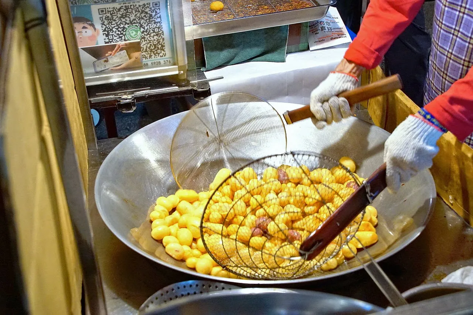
Input: What is the maximum extent of the pile of yellow fried balls? Report lengths in centimetres. Say it as you would aloud.
Output: Forty-six centimetres
Input: Planning a pinch grasp on the white cotton glove at column 409, row 150: how wide is it? Report lengths in centimetres. Say it as you would aloud.
Output: Ten centimetres
Input: Tell which is farther away: the white cotton glove at column 409, row 150 or the green cloth at column 246, row 47.
Output: The green cloth
Input: How far is the pile of yellow fried balls from where the picture was taken? Report lengths in centimetres. Say it as you would aloud.
Output: One hundred twenty-nine centimetres
